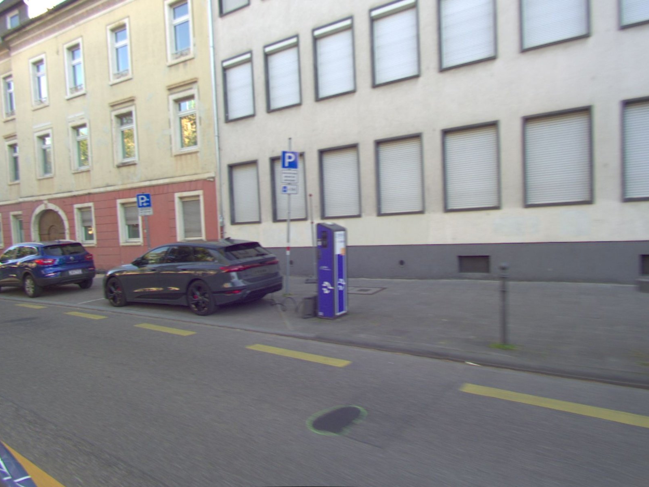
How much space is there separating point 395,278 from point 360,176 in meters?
2.92

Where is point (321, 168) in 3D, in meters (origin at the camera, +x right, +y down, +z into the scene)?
(-0.10, -2.18, 12.13)

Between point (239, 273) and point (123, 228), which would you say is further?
point (123, 228)

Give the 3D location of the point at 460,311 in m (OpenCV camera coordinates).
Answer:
(2.42, 1.19, 7.31)

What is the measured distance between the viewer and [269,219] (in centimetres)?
1312

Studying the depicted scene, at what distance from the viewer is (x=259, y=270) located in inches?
327

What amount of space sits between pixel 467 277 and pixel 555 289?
76.8 inches

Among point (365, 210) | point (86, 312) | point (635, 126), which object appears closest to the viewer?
point (635, 126)

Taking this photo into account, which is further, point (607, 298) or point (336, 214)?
point (336, 214)

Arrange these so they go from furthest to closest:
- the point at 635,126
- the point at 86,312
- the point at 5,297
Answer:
the point at 5,297
the point at 86,312
the point at 635,126

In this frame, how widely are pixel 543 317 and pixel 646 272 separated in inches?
147

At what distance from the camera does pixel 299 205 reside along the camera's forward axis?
12.7 metres

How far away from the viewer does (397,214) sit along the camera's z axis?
11.2 metres

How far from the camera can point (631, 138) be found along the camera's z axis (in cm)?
864

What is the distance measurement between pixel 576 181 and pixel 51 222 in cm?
2124

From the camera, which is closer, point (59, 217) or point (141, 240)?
point (141, 240)

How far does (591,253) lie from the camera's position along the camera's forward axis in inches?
352

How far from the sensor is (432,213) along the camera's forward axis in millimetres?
10557

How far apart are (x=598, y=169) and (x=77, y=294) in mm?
14487

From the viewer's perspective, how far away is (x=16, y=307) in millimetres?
10698

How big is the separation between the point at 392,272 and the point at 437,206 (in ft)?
6.88

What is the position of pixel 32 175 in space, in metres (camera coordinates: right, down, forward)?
(-14.35, -3.27, 19.37)

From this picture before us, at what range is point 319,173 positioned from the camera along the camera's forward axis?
1209 centimetres
